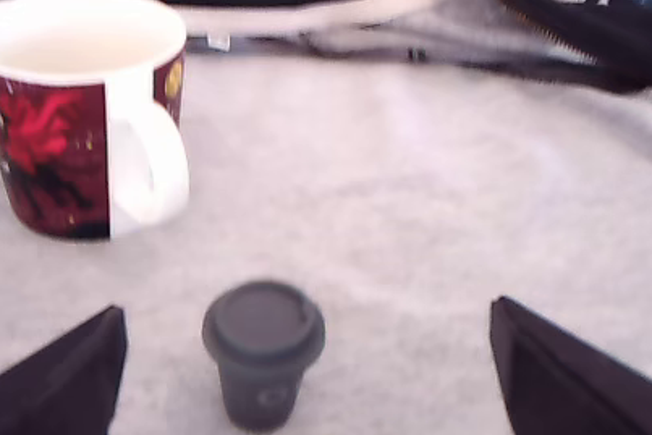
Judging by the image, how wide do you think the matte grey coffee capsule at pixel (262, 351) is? roughly 3.5 cm
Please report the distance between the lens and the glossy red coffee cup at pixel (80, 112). roughly 24.5 cm
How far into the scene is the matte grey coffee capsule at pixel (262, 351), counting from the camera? roughly 21.3 cm
